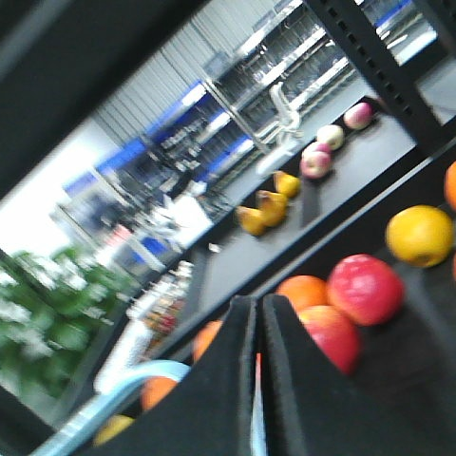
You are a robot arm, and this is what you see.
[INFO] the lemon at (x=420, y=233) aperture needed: 0.088 metres
